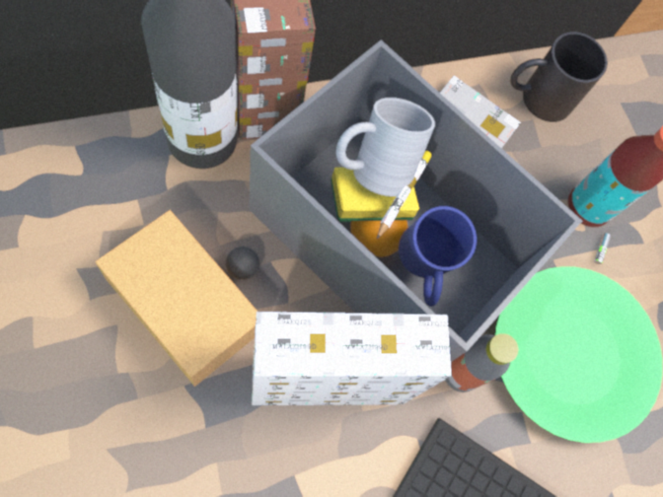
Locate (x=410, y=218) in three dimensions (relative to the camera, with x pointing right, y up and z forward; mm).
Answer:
(93, 35, 803)

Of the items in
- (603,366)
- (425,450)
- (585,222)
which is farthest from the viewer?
(585,222)

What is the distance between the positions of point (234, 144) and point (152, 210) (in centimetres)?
13.0

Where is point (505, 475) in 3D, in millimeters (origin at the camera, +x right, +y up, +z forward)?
(199, -260, 779)

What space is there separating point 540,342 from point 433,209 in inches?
9.84

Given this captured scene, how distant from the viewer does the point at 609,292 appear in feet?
2.859

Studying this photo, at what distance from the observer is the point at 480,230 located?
0.886 meters

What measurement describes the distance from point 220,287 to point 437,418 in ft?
0.965

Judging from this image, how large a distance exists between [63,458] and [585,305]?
641mm

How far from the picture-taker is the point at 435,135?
81.4 centimetres

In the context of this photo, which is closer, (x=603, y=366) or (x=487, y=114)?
(x=603, y=366)

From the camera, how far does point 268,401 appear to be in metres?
0.763

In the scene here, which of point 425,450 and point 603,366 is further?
point 603,366

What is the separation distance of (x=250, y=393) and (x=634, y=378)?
1.555 ft

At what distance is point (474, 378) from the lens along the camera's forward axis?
0.746 meters

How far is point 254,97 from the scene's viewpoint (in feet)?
2.656

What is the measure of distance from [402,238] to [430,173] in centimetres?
12.5

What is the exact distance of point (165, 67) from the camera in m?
0.685

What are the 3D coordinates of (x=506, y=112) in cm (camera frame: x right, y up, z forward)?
(24.1, 18.7, 94.0)

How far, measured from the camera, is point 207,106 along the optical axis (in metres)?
0.748

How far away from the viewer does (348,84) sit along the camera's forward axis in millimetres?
785

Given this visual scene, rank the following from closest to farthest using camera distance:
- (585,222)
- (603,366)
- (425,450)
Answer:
1. (425,450)
2. (603,366)
3. (585,222)
